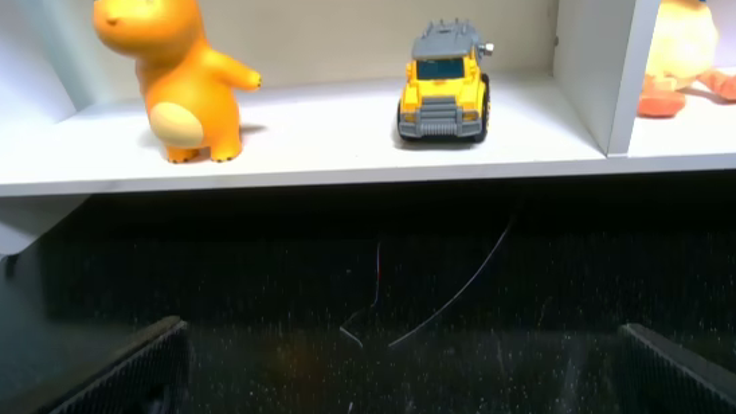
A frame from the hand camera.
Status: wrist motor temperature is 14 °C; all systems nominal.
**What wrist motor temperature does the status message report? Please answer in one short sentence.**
The reported wrist motor temperature is 14 °C.

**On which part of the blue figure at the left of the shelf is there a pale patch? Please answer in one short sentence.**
The figure at the left is orange rather than blue, and the pale patch is on its belly.

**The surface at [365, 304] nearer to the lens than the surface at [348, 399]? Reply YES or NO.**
NO.

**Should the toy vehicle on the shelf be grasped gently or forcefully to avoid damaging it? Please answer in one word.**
Gently

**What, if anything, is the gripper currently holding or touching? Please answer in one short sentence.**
The gripper is not holding or touching anything.

